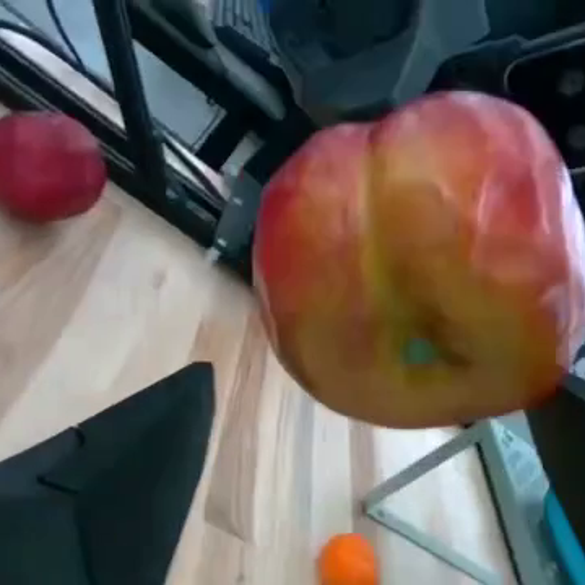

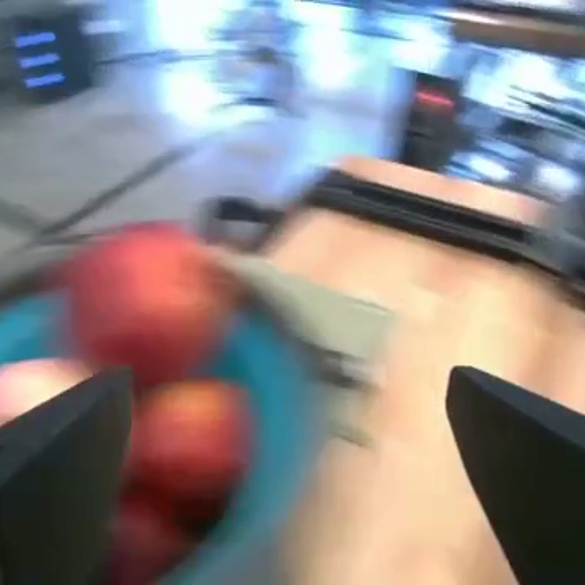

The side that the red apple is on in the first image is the right.
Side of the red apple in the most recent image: left.
